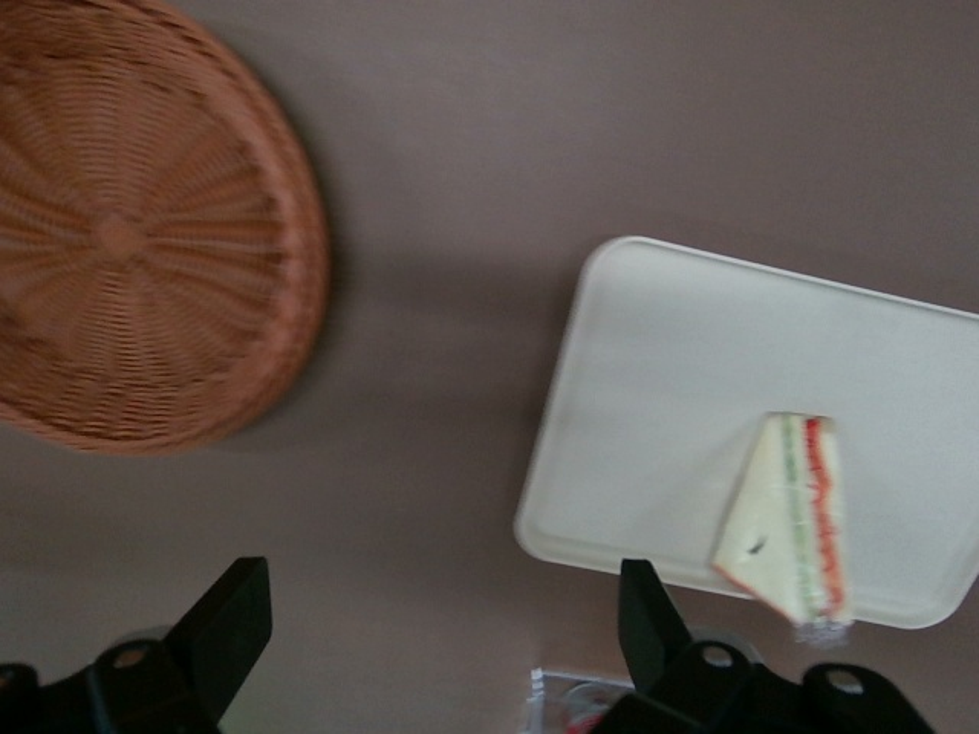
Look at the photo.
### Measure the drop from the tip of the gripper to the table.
0.277 m

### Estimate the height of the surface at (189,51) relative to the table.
0.046 m

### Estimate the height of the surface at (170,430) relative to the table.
0.046 m

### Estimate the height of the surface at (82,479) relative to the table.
0.000 m

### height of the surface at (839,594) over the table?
0.092 m

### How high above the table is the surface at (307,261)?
0.050 m

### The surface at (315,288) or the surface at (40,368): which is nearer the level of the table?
the surface at (40,368)

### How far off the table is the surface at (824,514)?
0.056 m

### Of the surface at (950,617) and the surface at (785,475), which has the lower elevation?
the surface at (950,617)

